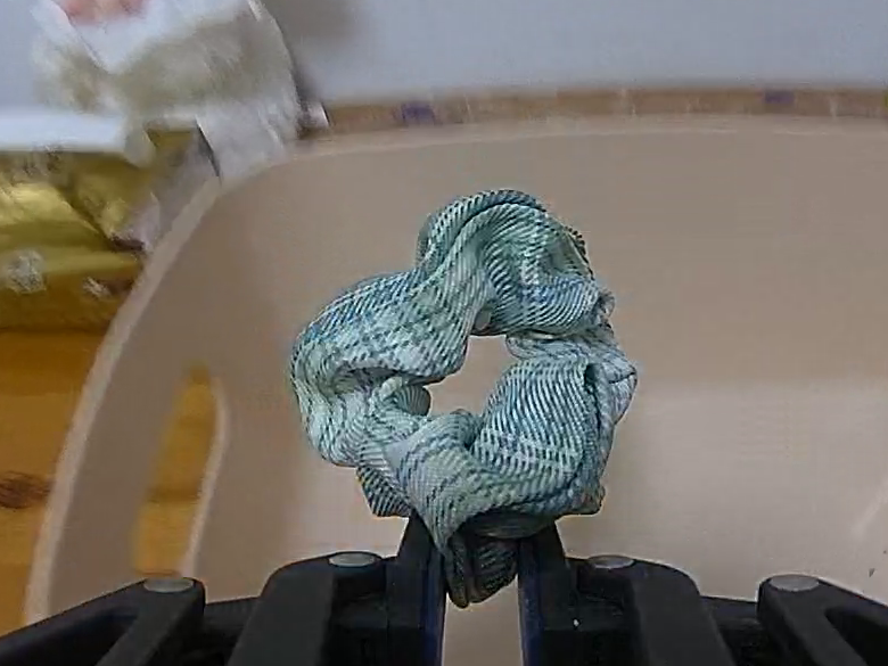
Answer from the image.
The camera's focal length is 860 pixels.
From the image, the width of the green cloth at (496, 266) is estimated at 5.5 cm.
From where the picture was taken, the white plush lamb at (149, 24) is about 39.6 cm away.
The distance of the beige plastic tub at (852, 318) from the green cloth at (496, 266) is about 20.9 cm.
